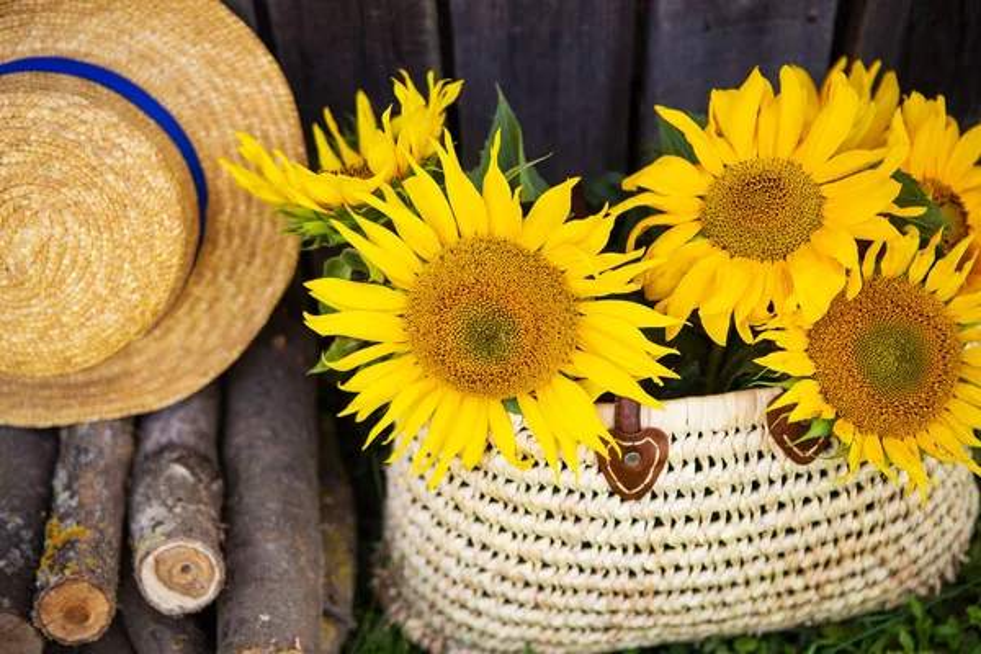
[INFO] the sunflower at pixel (489, 319) depth: 98.7 centimeters
[INFO] width of the basket handle at pixel (633, 453) in scene: 4.4 centimeters
[INFO] closest to lens, the brown sunflower center at pixel (491, 318) or the cut log at pixel (179, 506): the brown sunflower center
[INFO] the brown sunflower center at pixel (491, 318) grasp width: 10.6 centimeters
[INFO] the yellow sunflower petal at pixel (501, 200) longest dimension: 6.5 centimeters
[INFO] the sunflower at pixel (489, 319)_width: 22.5 centimeters
[INFO] distance camera to the yellow sunflower petal at pixel (501, 200): 97.6 centimeters
[INFO] the cut log at pixel (179, 506) width, estimated: 6.5 centimeters
